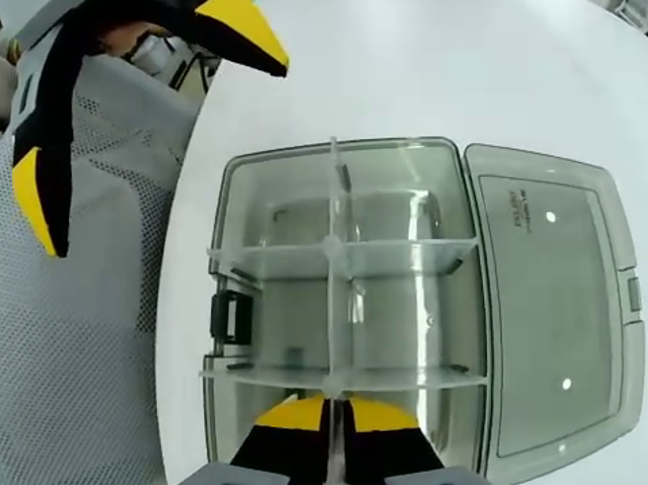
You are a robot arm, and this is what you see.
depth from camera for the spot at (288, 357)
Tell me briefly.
Around 147 mm.

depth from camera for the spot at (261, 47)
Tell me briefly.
Around 82 mm.

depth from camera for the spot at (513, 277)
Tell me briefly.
Around 111 mm.

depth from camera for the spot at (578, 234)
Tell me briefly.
Around 111 mm.

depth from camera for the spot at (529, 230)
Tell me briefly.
Around 117 mm.

